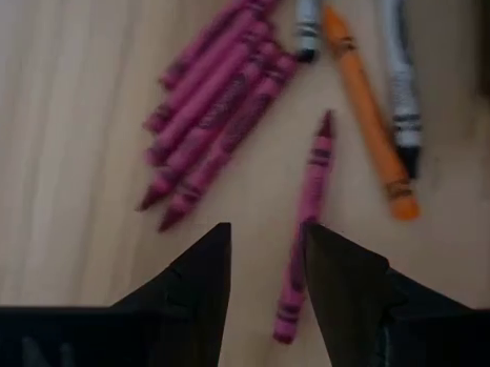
If the pink crayon at (167, 141) were mistakenly moved to exactly where the orange crayon at (391, 171) is, would it shift to the right or left?

right

In a Ken Burns effect going from the purple crayon at (242, 124) to the orange crayon at (391, 171), does the view drift right or left?

right

Slicing the image top to bottom at a point between the purple crayon at (242, 124) and the pink crayon at (167, 141), would the purple crayon at (242, 124) be in the right or left half?

right

